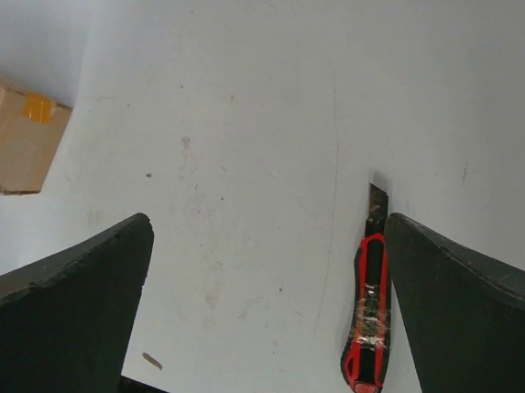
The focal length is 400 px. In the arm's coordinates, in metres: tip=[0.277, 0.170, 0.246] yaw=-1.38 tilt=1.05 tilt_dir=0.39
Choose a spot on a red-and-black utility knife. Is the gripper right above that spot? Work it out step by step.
Red-and-black utility knife: at (366, 352)
Where the gripper would land: (354, 224)
Offset right in the picture ≈ 0.008 m
Offset up in the picture ≈ -0.111 m
Picture right, in the arm's axes = (cos(yaw), sin(yaw)) = (cos(-1.38), sin(-1.38)) = (0.190, -0.982)
Picture up, in the arm's axes = (-sin(yaw), cos(yaw)) = (0.982, 0.190)
Move = offset right × picture right + offset up × picture up = 0.008 × (0.190, -0.982) + (-0.111) × (0.982, 0.190) = (-0.107, -0.029) m
New position = tip + move = (0.277, 0.170) + (-0.107, -0.029) = (0.170, 0.141) m
Distance to move = √((-0.107)² + (-0.029)²) = 0.111 m
Lined up (within 0.02 m)? 0.111 ≥ 0.02, so no
